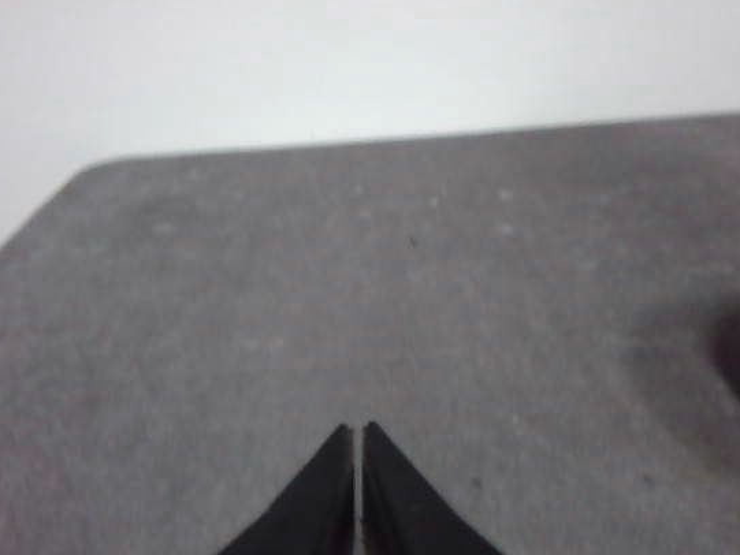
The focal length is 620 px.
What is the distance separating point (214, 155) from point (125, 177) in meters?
0.100

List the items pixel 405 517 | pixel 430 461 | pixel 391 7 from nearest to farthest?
pixel 405 517
pixel 430 461
pixel 391 7

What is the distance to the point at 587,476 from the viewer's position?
27.4 centimetres

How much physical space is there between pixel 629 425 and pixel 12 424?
12.25 inches

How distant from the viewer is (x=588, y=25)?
66.7 cm

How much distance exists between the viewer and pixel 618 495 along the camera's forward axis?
0.264 meters

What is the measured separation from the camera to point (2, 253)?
50.3 cm

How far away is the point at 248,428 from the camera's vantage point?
12.16 inches

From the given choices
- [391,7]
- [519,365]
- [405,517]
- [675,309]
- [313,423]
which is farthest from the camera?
[391,7]

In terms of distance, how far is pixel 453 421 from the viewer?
1.008 ft

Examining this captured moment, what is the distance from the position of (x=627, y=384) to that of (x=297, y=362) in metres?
0.178

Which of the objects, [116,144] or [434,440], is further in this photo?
[116,144]

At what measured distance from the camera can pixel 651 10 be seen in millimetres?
664

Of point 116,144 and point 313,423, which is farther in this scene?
point 116,144

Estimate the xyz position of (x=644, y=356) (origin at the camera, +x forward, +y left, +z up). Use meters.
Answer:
(0.345, -0.151, -0.043)

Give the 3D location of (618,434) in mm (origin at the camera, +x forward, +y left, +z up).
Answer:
(294, -117, -74)

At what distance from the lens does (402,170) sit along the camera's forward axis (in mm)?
627

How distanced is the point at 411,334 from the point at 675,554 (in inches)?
7.07

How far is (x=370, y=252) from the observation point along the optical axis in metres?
0.471

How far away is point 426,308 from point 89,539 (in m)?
0.228

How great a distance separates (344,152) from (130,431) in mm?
441

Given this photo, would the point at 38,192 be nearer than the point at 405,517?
No

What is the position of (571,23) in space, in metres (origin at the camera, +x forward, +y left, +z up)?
(0.665, -0.210, 0.266)
